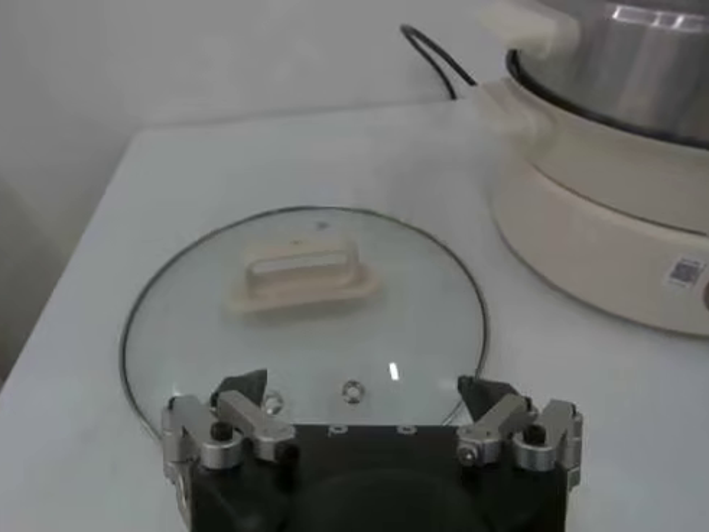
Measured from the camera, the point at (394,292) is 0.38 metres away.
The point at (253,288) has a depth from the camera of 0.35 metres.
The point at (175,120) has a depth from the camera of 0.62 metres.
